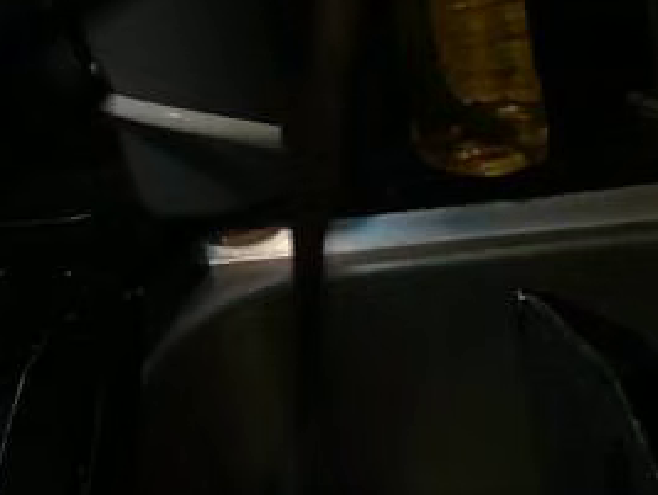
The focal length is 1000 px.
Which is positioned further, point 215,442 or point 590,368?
point 215,442

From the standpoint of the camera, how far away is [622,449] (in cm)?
8.6

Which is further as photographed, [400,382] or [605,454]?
[400,382]

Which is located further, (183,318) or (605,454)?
(183,318)

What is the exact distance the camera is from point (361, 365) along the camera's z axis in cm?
49.9

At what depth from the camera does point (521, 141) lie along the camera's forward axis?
48.1 cm

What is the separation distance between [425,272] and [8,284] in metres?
0.21

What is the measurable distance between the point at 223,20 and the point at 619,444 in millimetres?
413

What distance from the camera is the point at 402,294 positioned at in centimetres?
48.3

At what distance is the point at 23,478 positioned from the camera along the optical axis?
0.07 meters

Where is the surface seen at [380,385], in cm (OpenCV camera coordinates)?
(2.5, 6.6, 50.2)

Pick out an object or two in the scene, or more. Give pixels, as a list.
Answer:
- dark utensil (311, 166)

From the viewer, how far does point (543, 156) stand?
48.5cm

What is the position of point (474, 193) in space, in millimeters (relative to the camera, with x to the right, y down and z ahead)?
(71, -28, 494)

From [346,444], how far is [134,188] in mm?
181

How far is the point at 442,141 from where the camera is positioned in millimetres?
508

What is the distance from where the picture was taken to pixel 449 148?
0.50 metres

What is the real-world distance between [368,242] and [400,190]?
0.118ft
